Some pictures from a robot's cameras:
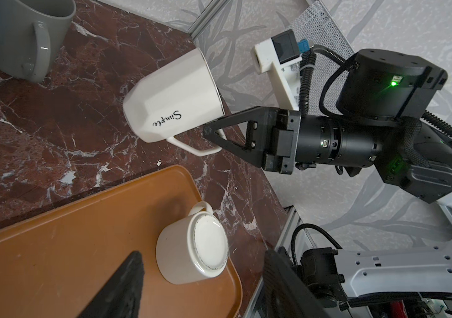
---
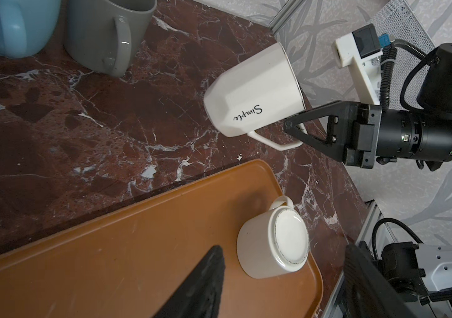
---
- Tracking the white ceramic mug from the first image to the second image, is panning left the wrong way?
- yes
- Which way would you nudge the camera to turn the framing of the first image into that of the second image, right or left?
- left
